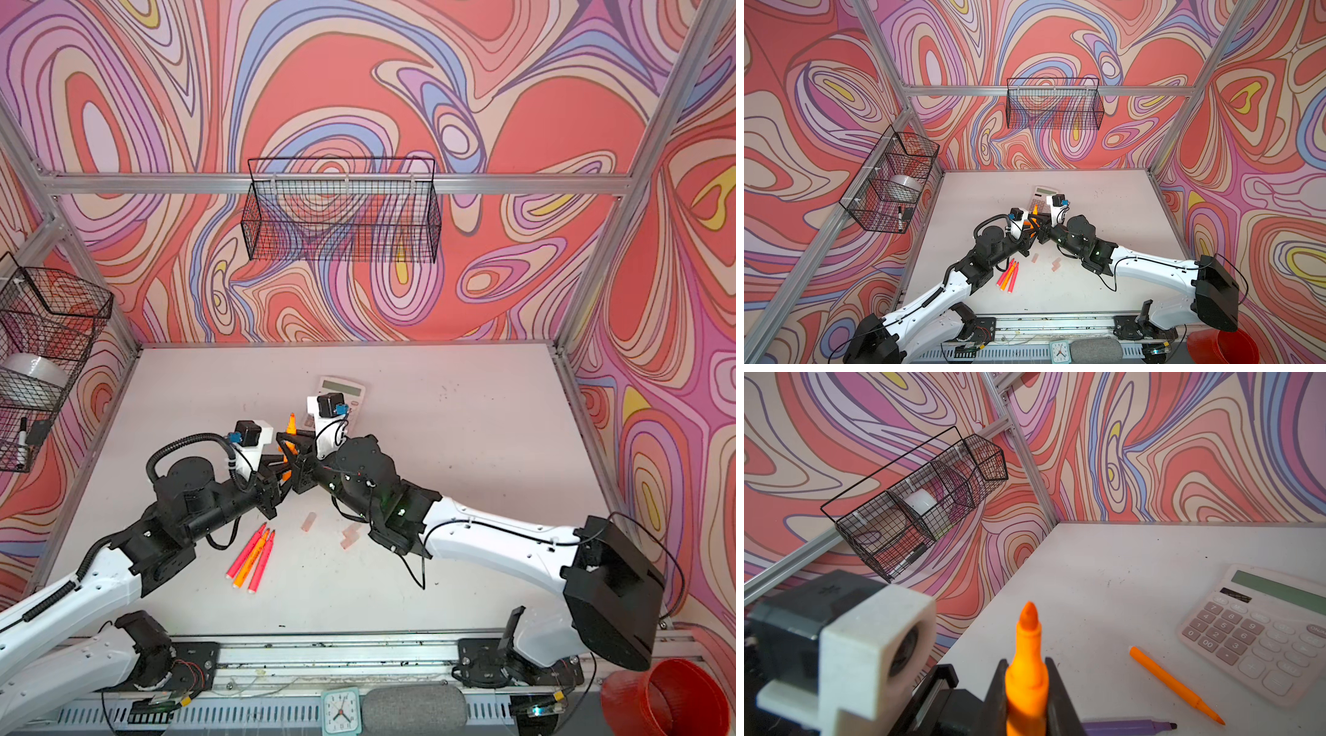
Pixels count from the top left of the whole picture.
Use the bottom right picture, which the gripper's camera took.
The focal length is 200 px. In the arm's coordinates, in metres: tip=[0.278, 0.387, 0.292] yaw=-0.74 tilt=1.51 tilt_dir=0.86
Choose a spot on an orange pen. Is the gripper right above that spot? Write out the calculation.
Orange pen: at (1174, 683)
Spot straight below the gripper: (1020, 669)
Offset right in the image: about 0.096 m
Offset up in the image: about 0.095 m (as if seen from straight overhead; perspective puts the point's pixel below the landing spot)
Image right, in the arm's axes = (cos(yaw), sin(yaw)) = (cos(-0.74), sin(-0.74)) = (0.738, -0.674)
Image up, in the arm's axes = (-sin(yaw), cos(yaw)) = (0.674, 0.738)
Move = offset right * image right + offset up * image up = 0.096 * (0.738, -0.674) + 0.095 * (0.674, 0.738) = (0.135, 0.005) m
New position = tip + move = (0.278, 0.387) + (0.135, 0.005) = (0.413, 0.392) m
Distance to move = sqrt(0.135^2 + 0.005^2) = 0.135 m
Lined up (within 0.02 m)? 0.135 >= 0.02, so no
